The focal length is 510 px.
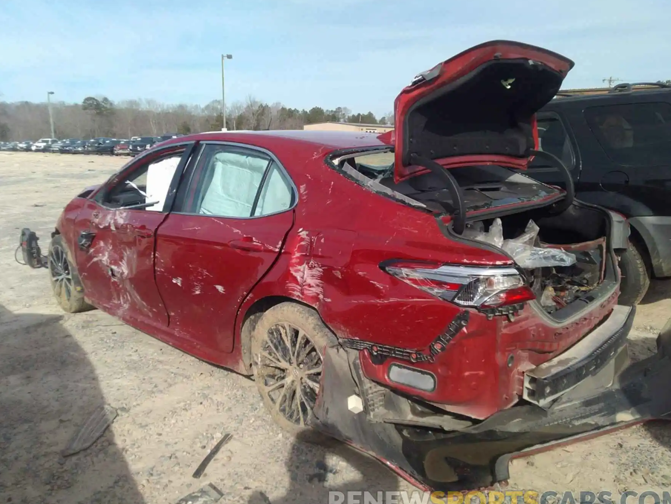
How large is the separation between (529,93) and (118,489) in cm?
302

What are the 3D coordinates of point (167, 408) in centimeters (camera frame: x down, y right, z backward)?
(102, -110, -332)

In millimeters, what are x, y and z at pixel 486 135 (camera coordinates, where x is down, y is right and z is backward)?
(-678, 882, -2974)

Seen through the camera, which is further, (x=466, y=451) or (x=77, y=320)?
(x=77, y=320)

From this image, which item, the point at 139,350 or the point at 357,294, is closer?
the point at 357,294

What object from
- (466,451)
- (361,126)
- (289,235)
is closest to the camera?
(466,451)

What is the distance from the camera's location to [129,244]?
378 cm

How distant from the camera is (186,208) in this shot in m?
3.45

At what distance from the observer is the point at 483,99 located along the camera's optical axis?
274cm

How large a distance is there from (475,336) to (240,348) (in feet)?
5.23

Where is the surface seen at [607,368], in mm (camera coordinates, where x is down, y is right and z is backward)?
(679, 1587, -2946)

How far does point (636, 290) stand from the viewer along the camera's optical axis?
14.5 ft

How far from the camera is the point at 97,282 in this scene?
4.26 metres

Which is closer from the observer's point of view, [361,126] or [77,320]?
[77,320]

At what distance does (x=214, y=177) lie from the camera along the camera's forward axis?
134 inches

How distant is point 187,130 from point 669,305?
6244 centimetres

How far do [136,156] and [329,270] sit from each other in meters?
2.53

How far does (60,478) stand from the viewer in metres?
2.67

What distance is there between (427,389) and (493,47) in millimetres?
1592

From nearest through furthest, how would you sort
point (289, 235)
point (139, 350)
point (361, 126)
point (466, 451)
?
point (466, 451)
point (289, 235)
point (139, 350)
point (361, 126)

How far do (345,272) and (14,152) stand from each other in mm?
49874

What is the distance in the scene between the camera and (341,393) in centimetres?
257

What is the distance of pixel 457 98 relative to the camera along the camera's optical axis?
2.61 m
